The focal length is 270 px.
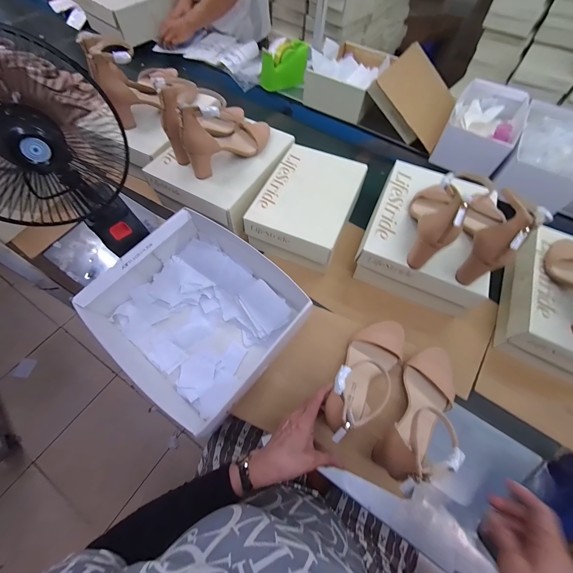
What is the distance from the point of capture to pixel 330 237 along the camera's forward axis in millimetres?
564

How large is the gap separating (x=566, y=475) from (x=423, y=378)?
8.97 inches

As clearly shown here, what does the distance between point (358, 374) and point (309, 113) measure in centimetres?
94.0

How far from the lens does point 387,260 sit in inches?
21.33

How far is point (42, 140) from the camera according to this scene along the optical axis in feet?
1.03

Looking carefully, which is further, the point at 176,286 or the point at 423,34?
the point at 423,34

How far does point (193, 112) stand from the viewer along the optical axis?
0.50 meters

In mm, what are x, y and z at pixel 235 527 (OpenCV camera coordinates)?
(-49, 229, 254)

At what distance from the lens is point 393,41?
1.73 metres

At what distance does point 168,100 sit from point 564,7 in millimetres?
2057

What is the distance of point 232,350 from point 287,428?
0.19 meters

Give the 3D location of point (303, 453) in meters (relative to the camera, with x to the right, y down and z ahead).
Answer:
(0.022, 0.223, 0.358)

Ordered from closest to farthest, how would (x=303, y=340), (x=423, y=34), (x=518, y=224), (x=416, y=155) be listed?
(x=518, y=224) < (x=303, y=340) < (x=416, y=155) < (x=423, y=34)

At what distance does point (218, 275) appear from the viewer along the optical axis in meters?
0.56

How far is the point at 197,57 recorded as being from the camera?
3.344ft

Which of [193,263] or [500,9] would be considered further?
[500,9]

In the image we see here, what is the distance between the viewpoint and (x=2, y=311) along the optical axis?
1392mm

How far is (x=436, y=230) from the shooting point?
0.43m

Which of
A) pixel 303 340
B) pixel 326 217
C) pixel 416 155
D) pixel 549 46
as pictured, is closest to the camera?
pixel 303 340

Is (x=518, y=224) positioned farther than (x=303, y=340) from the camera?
No

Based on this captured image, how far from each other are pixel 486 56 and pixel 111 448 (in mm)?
2940

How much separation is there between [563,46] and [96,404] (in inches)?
114.59

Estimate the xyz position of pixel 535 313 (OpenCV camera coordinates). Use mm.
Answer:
(460, 49, 494)
